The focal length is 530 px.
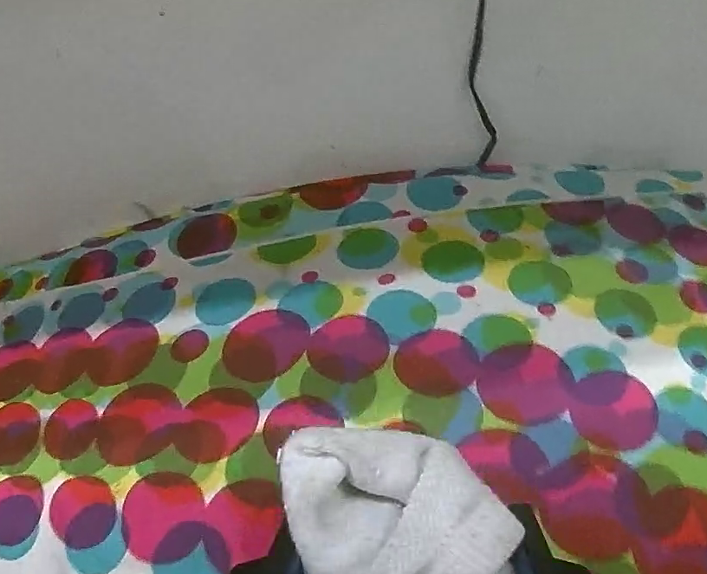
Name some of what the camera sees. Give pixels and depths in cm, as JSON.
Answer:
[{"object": "rolled white sock", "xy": [405, 557], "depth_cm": 8.4}, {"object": "dotted cloth", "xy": [587, 349], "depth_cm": 16.9}]

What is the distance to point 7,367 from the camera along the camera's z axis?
0.198m

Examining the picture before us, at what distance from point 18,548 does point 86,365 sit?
0.077 m

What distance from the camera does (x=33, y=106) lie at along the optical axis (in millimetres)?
204

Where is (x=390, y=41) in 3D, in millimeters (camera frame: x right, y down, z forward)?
(13, -103, 206)

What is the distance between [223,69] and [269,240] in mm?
78

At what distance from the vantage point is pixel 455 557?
0.271 ft

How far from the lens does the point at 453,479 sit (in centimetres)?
9.6

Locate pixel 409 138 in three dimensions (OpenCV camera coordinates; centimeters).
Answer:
(2.4, -6.9, 24.0)

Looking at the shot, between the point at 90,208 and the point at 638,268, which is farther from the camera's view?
the point at 90,208

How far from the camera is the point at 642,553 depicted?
11.7cm

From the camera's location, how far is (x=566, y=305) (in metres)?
0.184

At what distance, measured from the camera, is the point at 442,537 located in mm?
86

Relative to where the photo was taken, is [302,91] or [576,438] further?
[302,91]

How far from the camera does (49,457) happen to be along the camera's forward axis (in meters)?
0.163

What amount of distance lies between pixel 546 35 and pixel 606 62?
0.033 m

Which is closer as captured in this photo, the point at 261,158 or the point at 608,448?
the point at 608,448

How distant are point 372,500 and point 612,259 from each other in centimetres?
15.4
